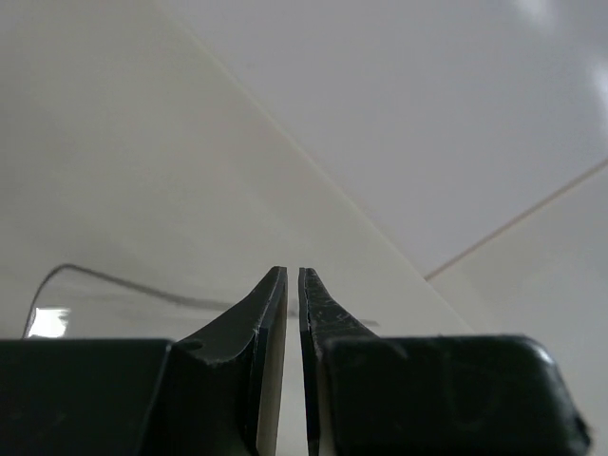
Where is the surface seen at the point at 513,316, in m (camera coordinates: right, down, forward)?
(0.388, 0.156, 0.691)

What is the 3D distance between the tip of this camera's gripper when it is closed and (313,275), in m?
0.022

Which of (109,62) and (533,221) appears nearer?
(109,62)

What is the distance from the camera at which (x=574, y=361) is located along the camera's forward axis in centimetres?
78.9

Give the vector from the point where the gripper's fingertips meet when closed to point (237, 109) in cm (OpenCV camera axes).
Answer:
(-7.3, -15.8, 27.7)

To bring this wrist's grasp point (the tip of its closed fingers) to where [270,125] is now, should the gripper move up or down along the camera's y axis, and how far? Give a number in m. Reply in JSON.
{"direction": "up", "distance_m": 0.144}

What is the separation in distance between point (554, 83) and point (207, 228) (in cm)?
47.5

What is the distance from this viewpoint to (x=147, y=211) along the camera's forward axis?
47.4 centimetres

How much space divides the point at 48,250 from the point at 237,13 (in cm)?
38.1

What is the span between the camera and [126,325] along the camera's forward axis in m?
0.575

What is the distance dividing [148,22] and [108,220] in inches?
9.50

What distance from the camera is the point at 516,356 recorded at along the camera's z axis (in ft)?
0.107

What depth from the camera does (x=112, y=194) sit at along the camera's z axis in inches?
17.92

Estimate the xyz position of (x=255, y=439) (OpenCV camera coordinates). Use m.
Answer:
(-0.011, 0.042, 0.076)

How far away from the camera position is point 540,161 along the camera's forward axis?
516 millimetres

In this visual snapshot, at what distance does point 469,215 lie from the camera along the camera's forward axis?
555mm

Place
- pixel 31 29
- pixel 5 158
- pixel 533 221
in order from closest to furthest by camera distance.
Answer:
pixel 31 29 → pixel 5 158 → pixel 533 221

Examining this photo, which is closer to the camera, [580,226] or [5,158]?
[5,158]

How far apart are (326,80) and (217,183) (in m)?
0.182

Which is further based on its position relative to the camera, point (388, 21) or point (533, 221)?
point (533, 221)

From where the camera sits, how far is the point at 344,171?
49.2cm

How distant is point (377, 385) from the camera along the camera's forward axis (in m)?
0.031

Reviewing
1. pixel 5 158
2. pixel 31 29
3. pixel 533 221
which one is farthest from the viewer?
pixel 533 221

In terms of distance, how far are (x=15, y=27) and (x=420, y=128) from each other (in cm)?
44.5

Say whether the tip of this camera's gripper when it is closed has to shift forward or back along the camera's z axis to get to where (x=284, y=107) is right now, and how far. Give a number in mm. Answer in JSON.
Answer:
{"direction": "forward", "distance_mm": 287}

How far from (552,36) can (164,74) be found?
1.437ft

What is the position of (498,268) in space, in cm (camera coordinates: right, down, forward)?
(32.2, 5.9, 62.0)
